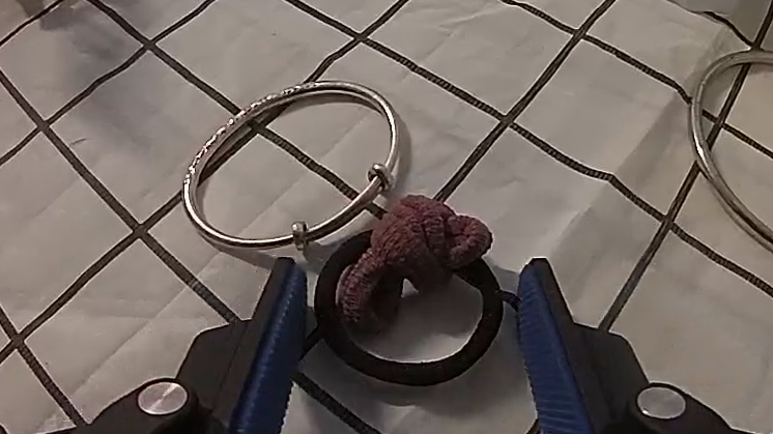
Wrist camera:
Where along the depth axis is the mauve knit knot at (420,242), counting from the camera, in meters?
Approximately 0.121 m.
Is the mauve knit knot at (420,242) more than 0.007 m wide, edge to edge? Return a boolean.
True
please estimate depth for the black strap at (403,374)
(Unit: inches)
Approximately 4.5 in.
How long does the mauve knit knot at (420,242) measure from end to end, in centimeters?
Approximately 2.9 cm.
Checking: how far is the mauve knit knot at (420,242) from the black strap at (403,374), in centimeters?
Approximately 2.6 cm.
